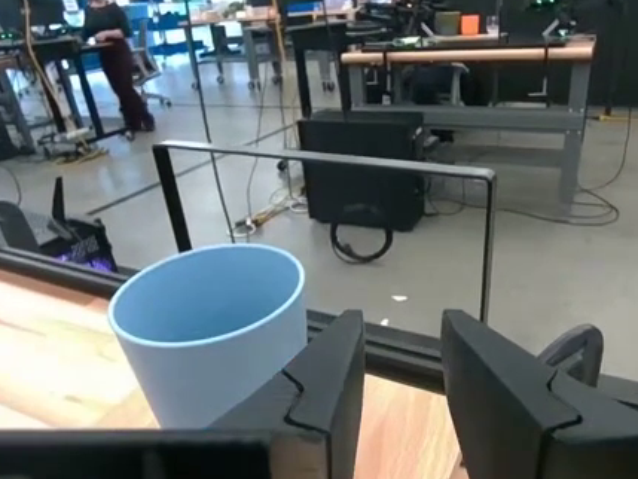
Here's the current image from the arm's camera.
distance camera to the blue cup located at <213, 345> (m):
0.17
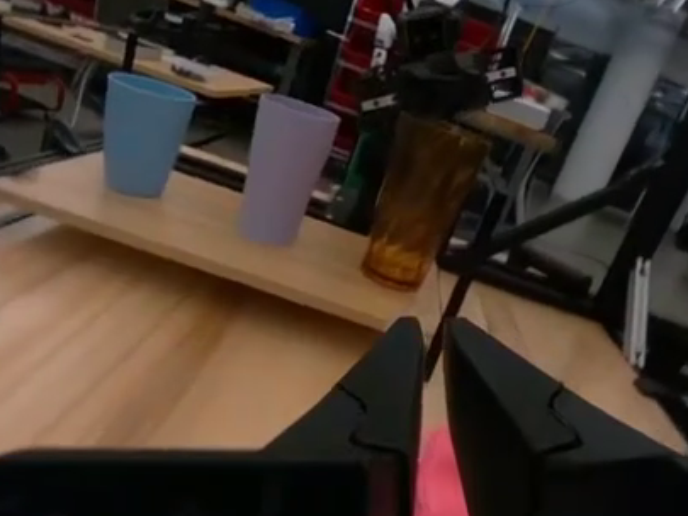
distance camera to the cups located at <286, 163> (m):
0.51
